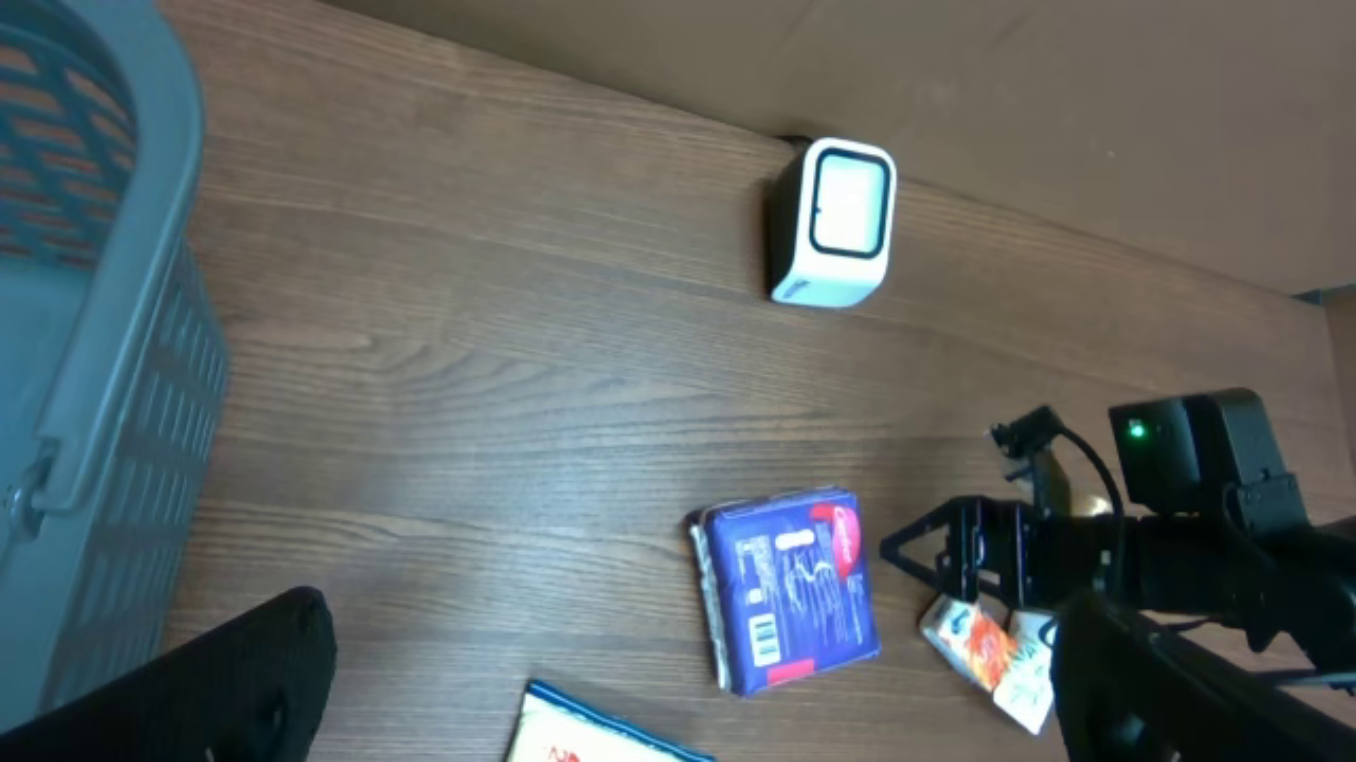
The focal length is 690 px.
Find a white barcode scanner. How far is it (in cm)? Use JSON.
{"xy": [831, 204], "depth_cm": 55.5}
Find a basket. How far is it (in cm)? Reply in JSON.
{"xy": [111, 329], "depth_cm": 20.1}
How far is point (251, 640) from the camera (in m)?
0.08
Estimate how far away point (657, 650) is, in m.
0.51
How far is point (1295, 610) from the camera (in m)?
0.32
